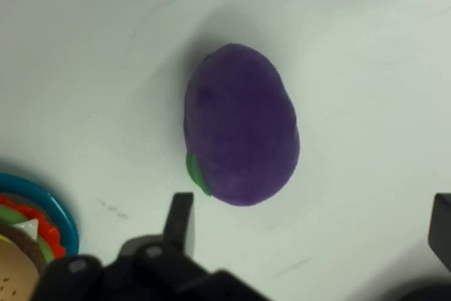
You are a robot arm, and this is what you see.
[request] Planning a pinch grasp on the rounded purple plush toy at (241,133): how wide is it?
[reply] ~5.8cm
